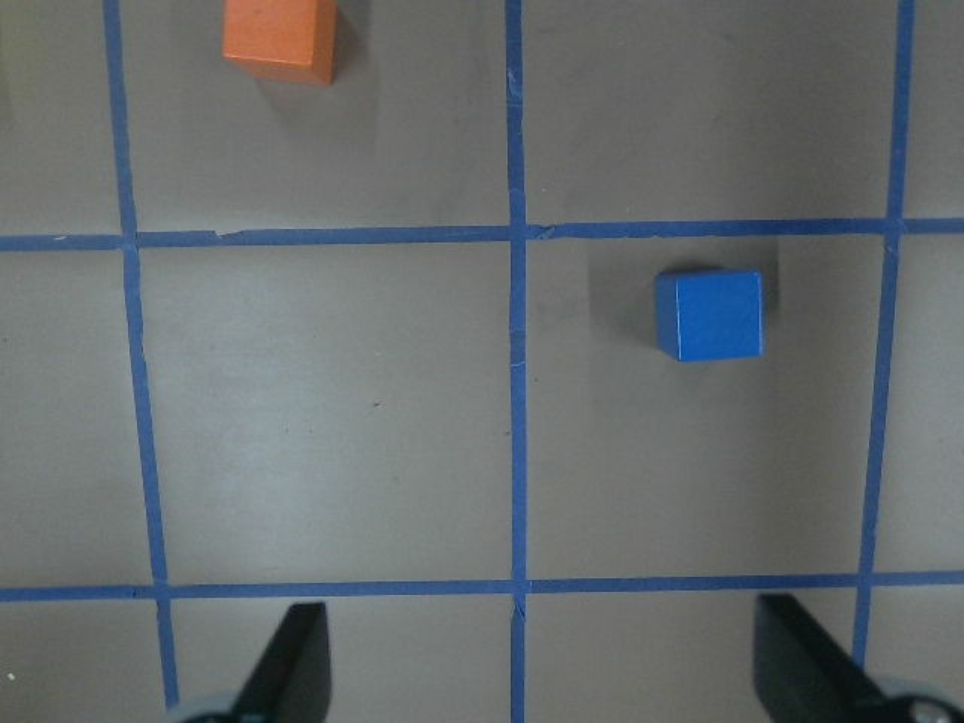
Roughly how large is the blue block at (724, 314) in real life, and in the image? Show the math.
Real size ≈ 6.1 cm
Opposite edges: (658, 317), (763, 313)
Size in pixels = sqrt((763 - 658)^2 + (317 - 313)^2) = 105 px
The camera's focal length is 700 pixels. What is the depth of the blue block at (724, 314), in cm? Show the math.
Depth = focal length * real size / size in pixels = 700 * 6.1 / 105 = 40.7 cm
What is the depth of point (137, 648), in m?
0.485
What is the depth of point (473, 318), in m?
0.449
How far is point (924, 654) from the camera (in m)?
0.488
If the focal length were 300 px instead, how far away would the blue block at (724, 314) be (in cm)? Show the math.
Depth = focal length * real size / size in pixels = 300 * 6.1 / 105 = 17.4 cm
